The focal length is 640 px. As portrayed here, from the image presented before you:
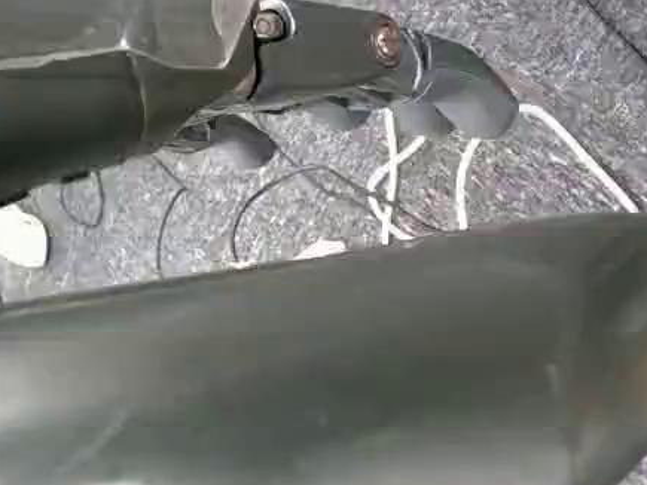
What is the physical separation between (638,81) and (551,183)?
117 millimetres

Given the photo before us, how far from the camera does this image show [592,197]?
58.8 cm

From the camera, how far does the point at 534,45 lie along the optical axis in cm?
62.5

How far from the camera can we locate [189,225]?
3.233ft

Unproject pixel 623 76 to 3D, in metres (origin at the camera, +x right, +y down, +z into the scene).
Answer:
(0.269, -0.148, 0.568)

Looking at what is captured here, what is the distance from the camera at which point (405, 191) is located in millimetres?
722

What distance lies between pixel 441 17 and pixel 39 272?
3.226 ft

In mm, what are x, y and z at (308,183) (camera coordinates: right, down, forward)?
(-18, -73, 822)

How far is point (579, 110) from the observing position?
0.596 m

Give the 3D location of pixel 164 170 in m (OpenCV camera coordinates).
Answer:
(-0.249, -0.112, 1.026)

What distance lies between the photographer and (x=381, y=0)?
2.453ft

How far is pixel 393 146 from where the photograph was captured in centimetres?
73.4

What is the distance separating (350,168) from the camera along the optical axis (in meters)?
0.776

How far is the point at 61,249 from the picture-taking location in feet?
4.099
